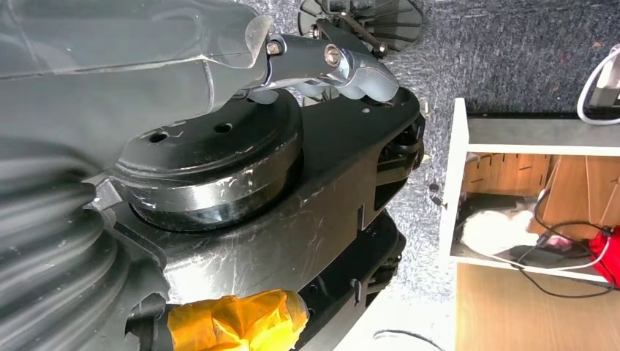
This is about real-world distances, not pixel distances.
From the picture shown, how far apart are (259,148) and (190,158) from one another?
0.044 m

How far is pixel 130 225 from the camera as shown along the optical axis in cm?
23.5

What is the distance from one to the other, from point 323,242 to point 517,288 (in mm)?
1215

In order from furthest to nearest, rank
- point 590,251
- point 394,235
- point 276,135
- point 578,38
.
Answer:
point 590,251, point 578,38, point 394,235, point 276,135

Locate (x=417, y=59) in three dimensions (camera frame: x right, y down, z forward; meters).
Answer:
(0.312, -0.330, 0.913)

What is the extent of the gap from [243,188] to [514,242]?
1186 millimetres

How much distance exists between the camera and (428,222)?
1.305 metres

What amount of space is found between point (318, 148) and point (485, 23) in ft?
2.523

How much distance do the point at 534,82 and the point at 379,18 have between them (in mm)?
459

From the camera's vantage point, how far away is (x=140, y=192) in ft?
0.652

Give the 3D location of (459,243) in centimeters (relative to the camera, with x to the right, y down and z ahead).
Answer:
(54.8, 26.1, 115.5)

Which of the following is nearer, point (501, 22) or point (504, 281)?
point (501, 22)

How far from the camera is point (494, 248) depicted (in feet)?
3.708

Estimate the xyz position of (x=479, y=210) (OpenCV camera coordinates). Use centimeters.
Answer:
(57.3, 12.6, 106.1)

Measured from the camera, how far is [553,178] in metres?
0.947

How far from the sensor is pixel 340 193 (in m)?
0.297

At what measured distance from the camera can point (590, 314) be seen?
1060 millimetres

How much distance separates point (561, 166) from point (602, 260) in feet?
1.372

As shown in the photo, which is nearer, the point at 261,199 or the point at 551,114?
the point at 261,199

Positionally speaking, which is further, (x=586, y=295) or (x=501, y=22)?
(x=586, y=295)

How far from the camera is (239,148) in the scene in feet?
0.681

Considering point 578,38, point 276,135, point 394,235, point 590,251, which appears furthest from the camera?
point 590,251

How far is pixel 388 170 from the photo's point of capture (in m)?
0.357
